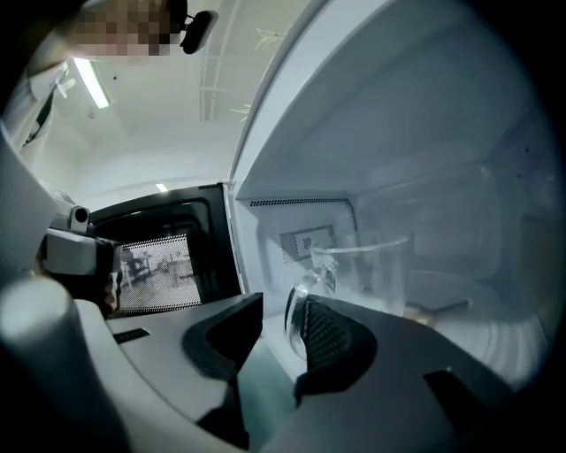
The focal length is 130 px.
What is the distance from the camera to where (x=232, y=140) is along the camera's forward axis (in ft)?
7.627

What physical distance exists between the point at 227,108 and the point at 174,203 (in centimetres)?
301.9

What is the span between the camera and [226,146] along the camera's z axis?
7.563ft

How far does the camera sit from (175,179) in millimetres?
2001

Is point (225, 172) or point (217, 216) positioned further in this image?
point (225, 172)

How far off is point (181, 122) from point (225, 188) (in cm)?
321.8

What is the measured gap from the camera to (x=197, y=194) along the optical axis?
0.518ft

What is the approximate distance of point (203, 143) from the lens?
212.1 cm

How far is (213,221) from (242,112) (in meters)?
3.229

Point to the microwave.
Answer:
(425, 133)

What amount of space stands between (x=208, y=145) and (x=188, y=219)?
9.347 feet

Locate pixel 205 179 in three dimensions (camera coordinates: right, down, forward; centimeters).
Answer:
(-145.1, -87.7, 223.7)

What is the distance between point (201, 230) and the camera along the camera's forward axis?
6.52 inches

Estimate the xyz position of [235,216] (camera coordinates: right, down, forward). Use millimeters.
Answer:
(-64, -13, 176)

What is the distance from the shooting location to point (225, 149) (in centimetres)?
230.1

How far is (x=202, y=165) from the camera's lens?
218.0 cm

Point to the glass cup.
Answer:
(372, 271)

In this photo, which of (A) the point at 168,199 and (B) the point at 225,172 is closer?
(A) the point at 168,199
